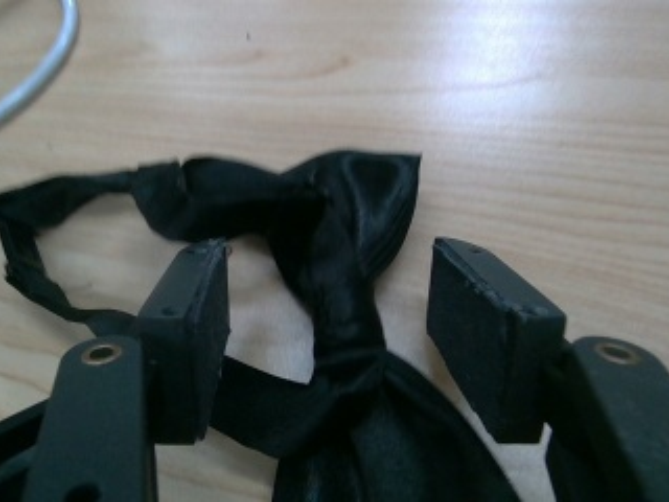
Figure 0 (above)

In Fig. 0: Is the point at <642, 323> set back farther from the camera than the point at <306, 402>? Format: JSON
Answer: {"result": true}
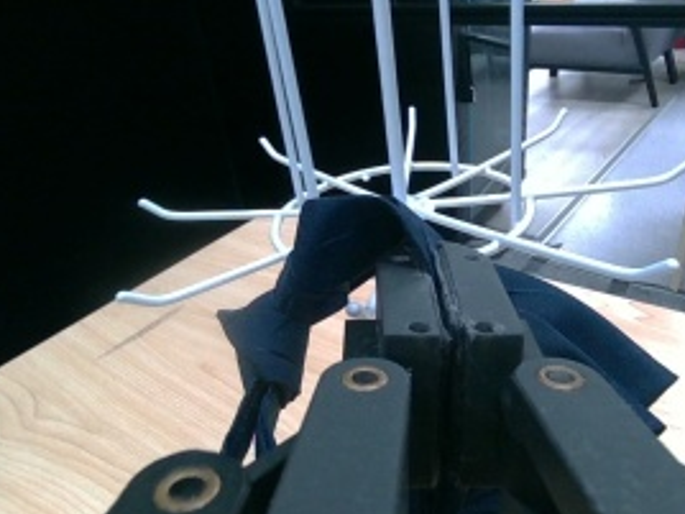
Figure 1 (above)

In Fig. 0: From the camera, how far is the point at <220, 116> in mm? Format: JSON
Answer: {"result_mm": 155}
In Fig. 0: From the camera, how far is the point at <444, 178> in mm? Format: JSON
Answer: {"result_mm": 138}
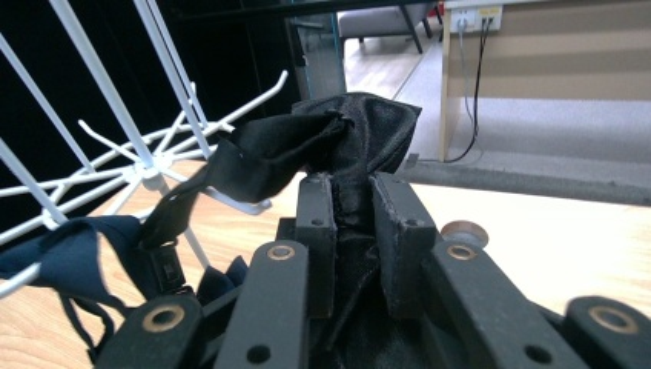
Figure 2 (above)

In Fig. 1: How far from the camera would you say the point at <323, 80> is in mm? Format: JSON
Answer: {"result_mm": 1441}
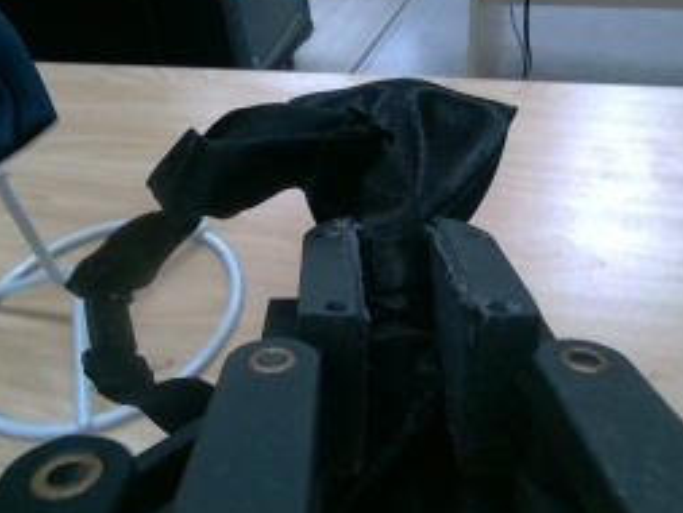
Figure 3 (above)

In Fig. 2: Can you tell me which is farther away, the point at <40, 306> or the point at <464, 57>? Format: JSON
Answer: {"result": "point at <464, 57>"}
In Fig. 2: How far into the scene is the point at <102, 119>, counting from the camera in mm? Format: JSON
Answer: {"result_mm": 1102}
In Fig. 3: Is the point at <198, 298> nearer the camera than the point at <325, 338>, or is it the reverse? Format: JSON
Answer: {"result": "point at <325, 338>"}
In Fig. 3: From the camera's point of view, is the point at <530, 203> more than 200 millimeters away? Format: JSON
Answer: {"result": true}
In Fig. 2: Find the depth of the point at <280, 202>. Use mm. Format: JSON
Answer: {"result_mm": 467}
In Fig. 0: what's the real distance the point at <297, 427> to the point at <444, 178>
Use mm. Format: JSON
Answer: {"result_mm": 86}
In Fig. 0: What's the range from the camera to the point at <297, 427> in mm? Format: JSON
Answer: {"result_mm": 83}
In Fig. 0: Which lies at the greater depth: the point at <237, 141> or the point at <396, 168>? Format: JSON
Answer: {"result": "point at <237, 141>"}
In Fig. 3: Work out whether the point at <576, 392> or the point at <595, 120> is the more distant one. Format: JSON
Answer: {"result": "point at <595, 120>"}
